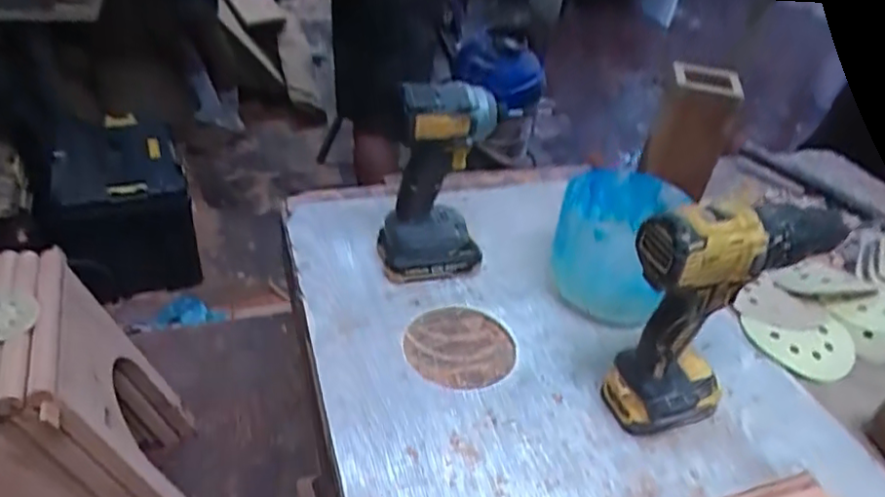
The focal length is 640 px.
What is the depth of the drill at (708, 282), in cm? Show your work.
Edges: (799, 205), (625, 431)
Real size ≈ 25.1 cm
Size in the image = √((799 − 625)² + (431 − 205)²) = 285 px
Depth = focal length × real size / size in the image = 640 × 25.1 / 285 = 56.4 cm
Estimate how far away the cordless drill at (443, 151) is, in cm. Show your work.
Edges: (465, 82), (433, 279)
Real size ≈ 21.5 cm
Size in the image = √((465 − 433)² + (279 − 82)²) = 200 px
Depth = focal length × real size / size in the image = 640 × 21.5 / 200 = 68.8 cm
